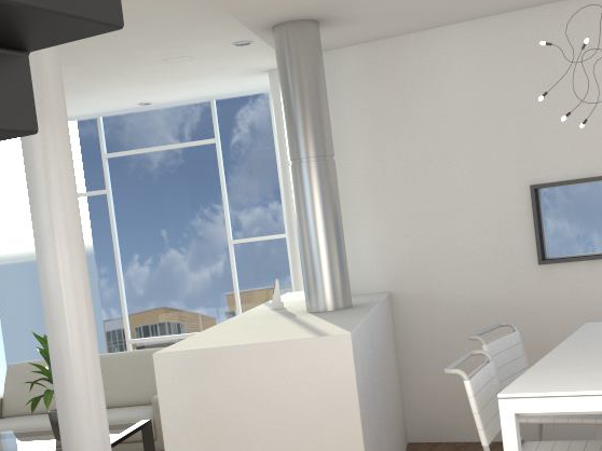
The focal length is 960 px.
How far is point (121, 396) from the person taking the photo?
20.5 ft

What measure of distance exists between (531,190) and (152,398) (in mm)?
2554

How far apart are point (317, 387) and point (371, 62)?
2.34m

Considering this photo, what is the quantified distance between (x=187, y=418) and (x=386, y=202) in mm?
2096

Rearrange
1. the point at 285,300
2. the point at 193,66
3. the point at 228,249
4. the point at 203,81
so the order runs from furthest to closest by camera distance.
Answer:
the point at 228,249
the point at 203,81
the point at 193,66
the point at 285,300

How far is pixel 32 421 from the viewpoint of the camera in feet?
19.8

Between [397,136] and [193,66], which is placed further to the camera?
[193,66]

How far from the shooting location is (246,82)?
7343 mm

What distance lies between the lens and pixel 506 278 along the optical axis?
4.95m

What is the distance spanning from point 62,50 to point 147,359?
2106 millimetres

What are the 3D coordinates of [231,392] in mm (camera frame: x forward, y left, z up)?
(3492, 256, -614)

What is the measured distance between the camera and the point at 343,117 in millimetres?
5314

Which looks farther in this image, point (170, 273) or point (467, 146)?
point (170, 273)

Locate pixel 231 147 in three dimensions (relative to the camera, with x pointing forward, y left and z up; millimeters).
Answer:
(8047, 582, 651)

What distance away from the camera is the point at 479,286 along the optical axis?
5020 mm

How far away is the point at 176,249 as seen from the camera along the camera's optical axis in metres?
8.14

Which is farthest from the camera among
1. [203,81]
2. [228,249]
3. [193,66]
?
[228,249]

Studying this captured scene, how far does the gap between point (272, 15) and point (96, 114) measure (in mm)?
4055

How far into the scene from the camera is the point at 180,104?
803 cm

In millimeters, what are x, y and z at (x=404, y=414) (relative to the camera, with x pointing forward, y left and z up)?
(5191, -565, -1037)

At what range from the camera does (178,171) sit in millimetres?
8132

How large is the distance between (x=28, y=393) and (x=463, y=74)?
11.8ft

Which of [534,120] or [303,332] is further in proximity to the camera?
[534,120]
